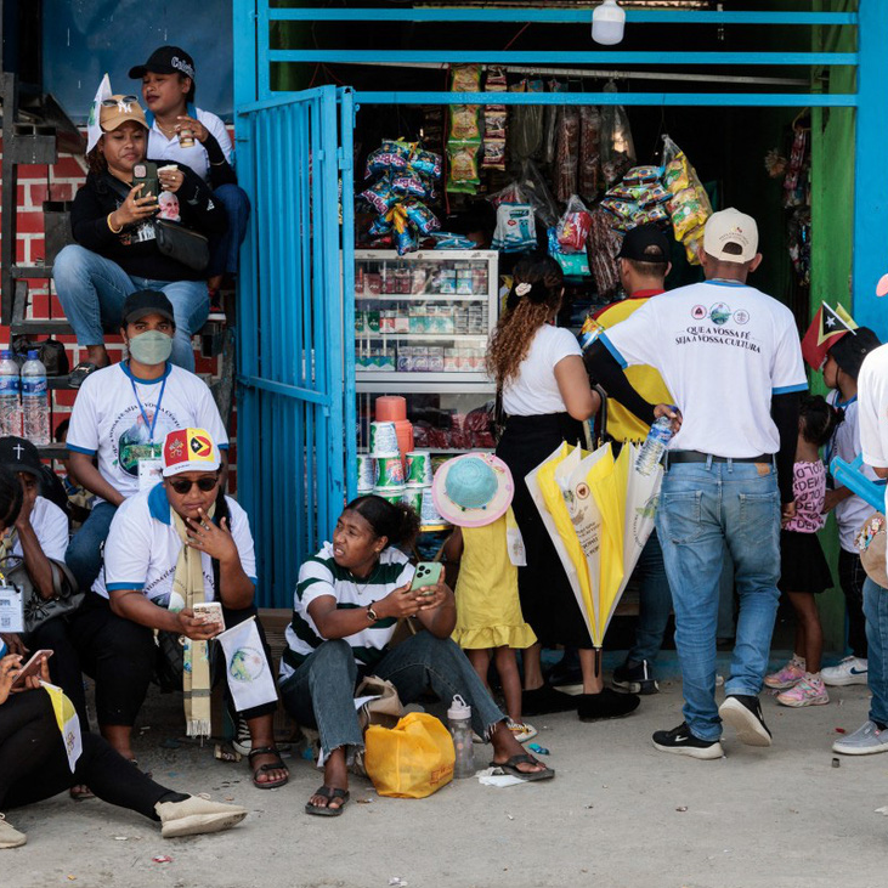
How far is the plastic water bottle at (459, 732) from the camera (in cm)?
529.3
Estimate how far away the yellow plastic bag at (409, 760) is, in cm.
510.5
